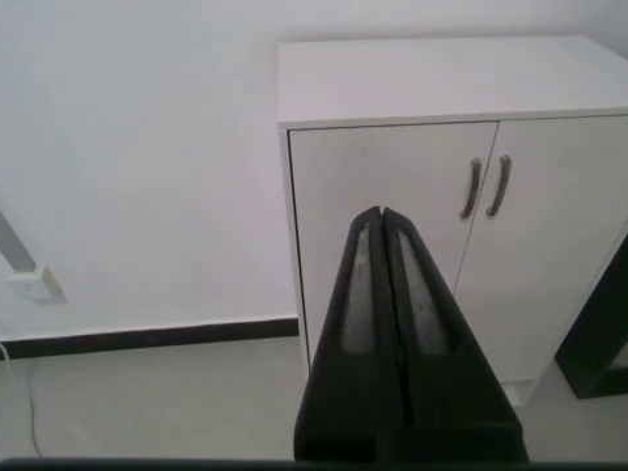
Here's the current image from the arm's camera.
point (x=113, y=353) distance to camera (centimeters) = 116
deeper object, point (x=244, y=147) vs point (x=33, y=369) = point (x=33, y=369)
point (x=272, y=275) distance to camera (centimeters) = 103
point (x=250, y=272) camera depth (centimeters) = 102
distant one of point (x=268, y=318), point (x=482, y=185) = point (x=268, y=318)
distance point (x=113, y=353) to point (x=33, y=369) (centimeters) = 20
